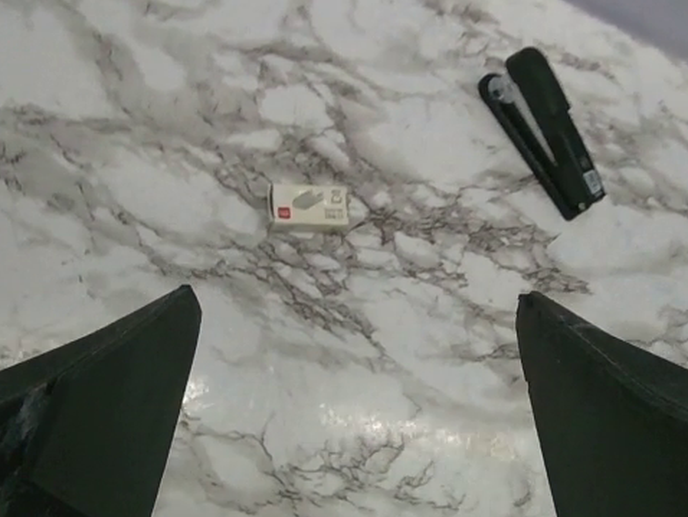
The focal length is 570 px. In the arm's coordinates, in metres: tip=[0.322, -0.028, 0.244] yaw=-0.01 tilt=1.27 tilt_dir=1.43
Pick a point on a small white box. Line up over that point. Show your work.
Small white box: at (300, 206)
Spot straight below the gripper: (233, 387)
Error right in the picture ≈ 0.033 m
Error up in the picture ≈ 0.122 m
Picture right, in the arm's axes = (cos(yaw), sin(yaw)) = (cos(-0.01), sin(-0.01)) = (1.000, -0.010)
Picture up, in the arm's axes = (-sin(yaw), cos(yaw)) = (0.010, 1.000)
Move = error right × picture right + error up × picture up = 0.033 × (1.000, -0.010) + 0.122 × (0.010, 1.000) = (0.034, 0.122) m
Goal = tip + move = (0.322, -0.028) + (0.034, 0.122) = (0.356, 0.094) m
Length of the move = √(0.034² + 0.122²) = 0.127 m
Lined up already (within 0.02 m)? 0.127 ≥ 0.02, so no
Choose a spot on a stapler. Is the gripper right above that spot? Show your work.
Stapler: at (527, 102)
Spot straight below the gripper: (233, 387)
Error right in the picture ≈ 0.220 m
Error up in the picture ≈ 0.238 m
Picture right, in the arm's axes = (cos(yaw), sin(yaw)) = (cos(-0.01), sin(-0.01)) = (1.000, -0.010)
Picture up, in the arm's axes = (-sin(yaw), cos(yaw)) = (0.010, 1.000)
Move = error right × picture right + error up × picture up = 0.220 × (1.000, -0.010) + 0.238 × (0.010, 1.000) = (0.222, 0.236) m
Goal = tip + move = (0.322, -0.028) + (0.222, 0.236) = (0.544, 0.208) m
Length of the move = √(0.222² + 0.236²) = 0.324 m
Lined up (within 0.02 m)? 0.324 ≥ 0.02, so no
